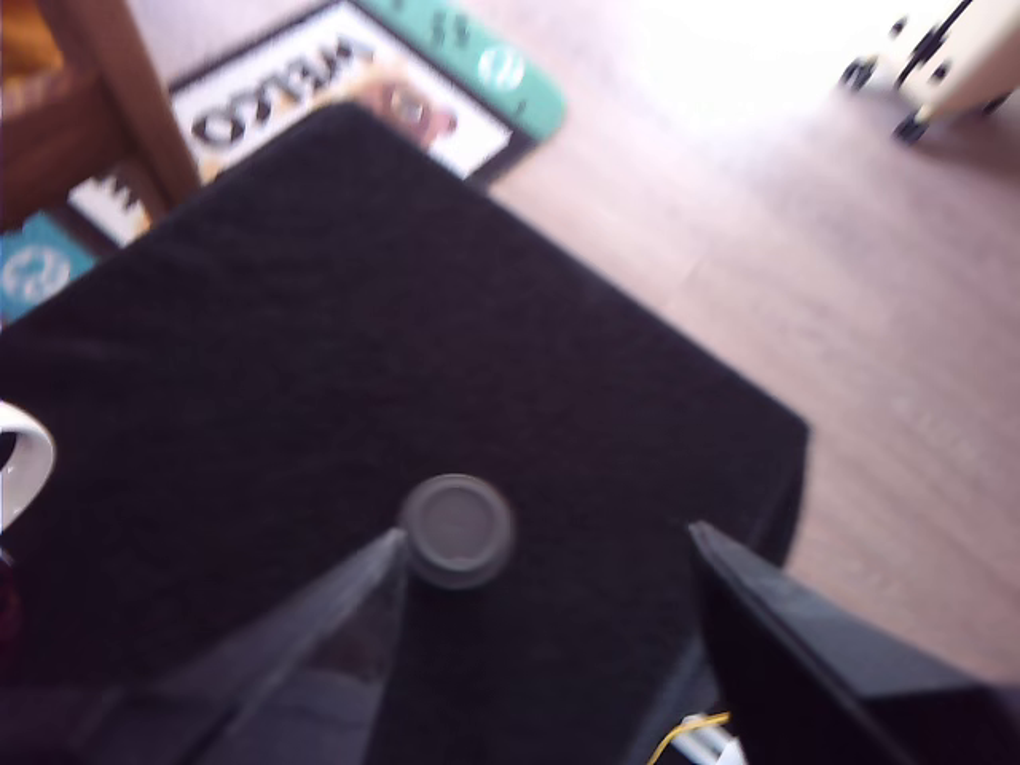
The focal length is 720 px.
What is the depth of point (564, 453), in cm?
29.4
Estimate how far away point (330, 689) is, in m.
0.10
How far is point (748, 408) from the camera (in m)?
0.33
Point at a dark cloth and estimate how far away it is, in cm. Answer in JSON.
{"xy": [338, 330], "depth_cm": 29.6}
